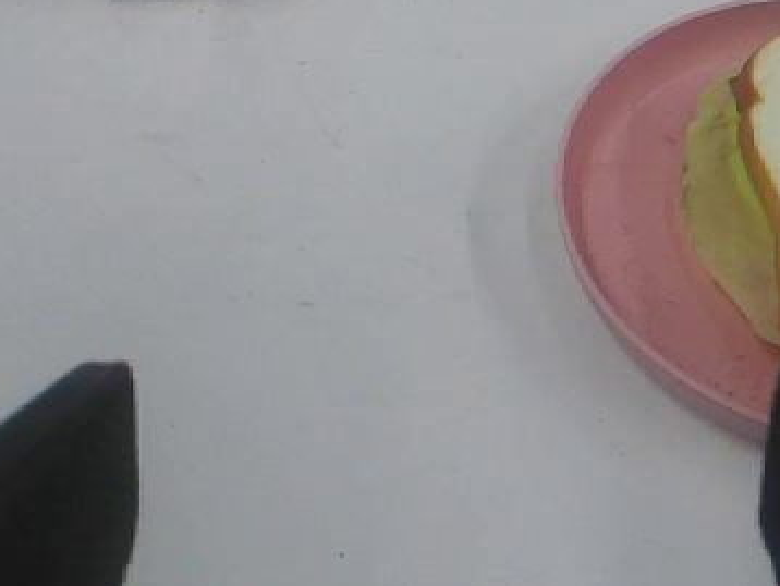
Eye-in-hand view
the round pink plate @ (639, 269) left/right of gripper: right
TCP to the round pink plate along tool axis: 269 millimetres
